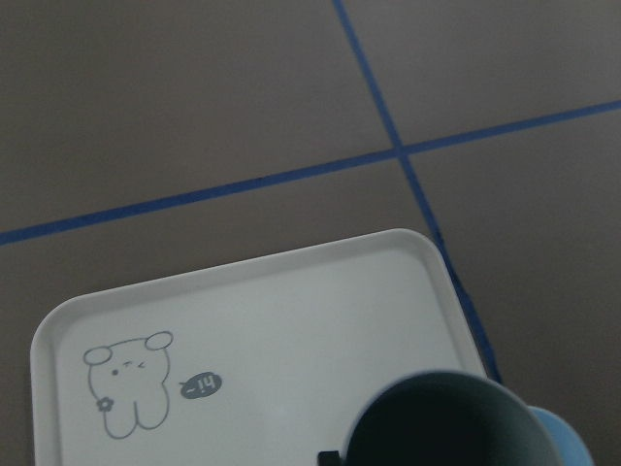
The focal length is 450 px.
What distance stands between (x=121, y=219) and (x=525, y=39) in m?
0.470

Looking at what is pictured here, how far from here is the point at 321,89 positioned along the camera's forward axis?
0.438 metres

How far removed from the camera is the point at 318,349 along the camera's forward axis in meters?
0.339

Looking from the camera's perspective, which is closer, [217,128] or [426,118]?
[217,128]

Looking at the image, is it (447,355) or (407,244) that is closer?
(447,355)

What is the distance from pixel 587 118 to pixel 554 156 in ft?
0.240

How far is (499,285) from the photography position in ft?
1.257

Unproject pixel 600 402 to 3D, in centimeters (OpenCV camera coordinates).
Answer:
(23.0, 13.3, 35.7)

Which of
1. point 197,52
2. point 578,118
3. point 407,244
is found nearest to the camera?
point 407,244

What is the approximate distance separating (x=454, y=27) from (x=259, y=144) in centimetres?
27.1

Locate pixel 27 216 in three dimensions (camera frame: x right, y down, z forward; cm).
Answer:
(-21.8, -1.4, 34.6)

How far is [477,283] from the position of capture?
0.381 metres

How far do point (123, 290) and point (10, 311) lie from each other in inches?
3.10

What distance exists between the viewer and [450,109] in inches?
17.80

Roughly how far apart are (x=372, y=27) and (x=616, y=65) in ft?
0.950

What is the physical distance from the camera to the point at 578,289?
1.291 feet

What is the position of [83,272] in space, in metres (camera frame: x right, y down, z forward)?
(-0.169, 0.027, 0.336)

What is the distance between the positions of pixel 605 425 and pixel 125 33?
537 millimetres

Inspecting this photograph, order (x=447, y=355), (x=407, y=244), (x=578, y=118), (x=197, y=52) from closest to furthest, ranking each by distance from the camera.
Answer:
(x=447, y=355)
(x=407, y=244)
(x=197, y=52)
(x=578, y=118)

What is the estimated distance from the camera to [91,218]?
35.3 cm

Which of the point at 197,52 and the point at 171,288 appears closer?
the point at 171,288

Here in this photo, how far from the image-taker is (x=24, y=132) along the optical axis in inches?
14.70

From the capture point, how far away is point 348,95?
439 millimetres
